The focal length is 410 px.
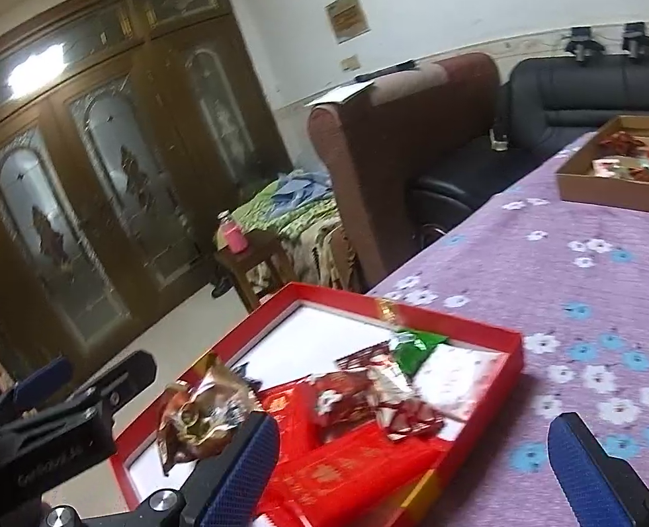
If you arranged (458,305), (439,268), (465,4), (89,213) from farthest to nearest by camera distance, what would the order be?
(89,213)
(465,4)
(439,268)
(458,305)

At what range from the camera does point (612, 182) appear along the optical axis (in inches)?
14.32

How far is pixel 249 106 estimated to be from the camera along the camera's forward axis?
3073mm

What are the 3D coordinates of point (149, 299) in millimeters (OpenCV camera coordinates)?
(-1289, 230, 2783)

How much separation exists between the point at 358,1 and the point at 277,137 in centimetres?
143.4

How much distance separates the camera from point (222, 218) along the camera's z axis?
63.93 inches

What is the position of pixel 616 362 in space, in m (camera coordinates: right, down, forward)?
(0.191, 0.063, 0.213)

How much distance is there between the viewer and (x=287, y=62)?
2.80 metres

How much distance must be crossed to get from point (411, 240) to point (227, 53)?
2.40m

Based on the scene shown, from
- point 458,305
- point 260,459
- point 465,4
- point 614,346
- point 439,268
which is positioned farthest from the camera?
point 465,4

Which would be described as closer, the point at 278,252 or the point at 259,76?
the point at 278,252

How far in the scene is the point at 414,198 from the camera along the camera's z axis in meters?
1.40

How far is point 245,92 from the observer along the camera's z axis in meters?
3.03

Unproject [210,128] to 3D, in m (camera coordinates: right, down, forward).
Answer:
(-0.897, -1.025, 2.919)

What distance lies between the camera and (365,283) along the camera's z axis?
1.62 m

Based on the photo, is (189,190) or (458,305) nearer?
(458,305)

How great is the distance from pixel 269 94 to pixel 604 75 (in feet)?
8.46

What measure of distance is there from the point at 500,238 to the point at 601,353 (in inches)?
7.62

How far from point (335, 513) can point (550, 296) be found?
245 millimetres

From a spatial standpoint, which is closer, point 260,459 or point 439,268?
point 260,459

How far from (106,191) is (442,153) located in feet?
7.30

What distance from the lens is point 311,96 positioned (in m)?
2.81

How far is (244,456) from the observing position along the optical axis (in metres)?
0.09
